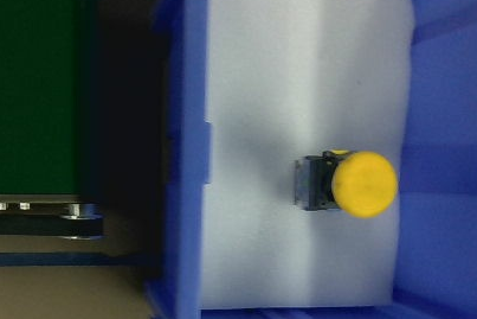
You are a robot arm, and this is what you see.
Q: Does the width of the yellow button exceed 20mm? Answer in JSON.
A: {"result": true}
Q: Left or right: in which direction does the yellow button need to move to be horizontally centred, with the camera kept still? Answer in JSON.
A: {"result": "left"}
